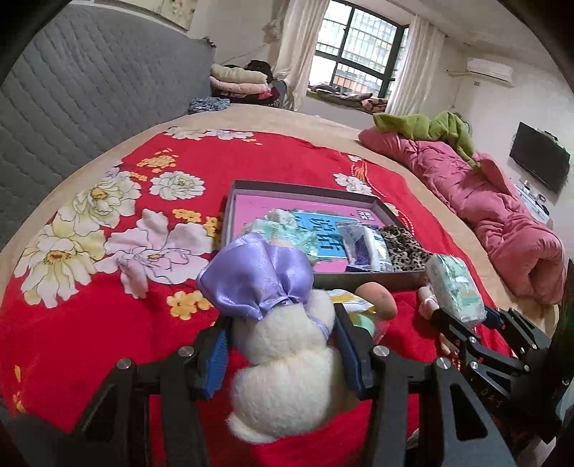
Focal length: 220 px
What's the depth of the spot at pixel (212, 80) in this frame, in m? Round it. About 1.35 metres.
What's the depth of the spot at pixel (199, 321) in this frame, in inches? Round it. 7 inches, roughly.
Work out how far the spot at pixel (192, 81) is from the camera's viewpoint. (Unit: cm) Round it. Approximately 99 centimetres.
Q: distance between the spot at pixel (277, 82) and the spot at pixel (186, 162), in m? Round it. Somewhere around 2.38 metres.
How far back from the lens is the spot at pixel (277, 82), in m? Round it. 2.01 metres.
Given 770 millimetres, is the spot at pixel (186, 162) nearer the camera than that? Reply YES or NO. YES.
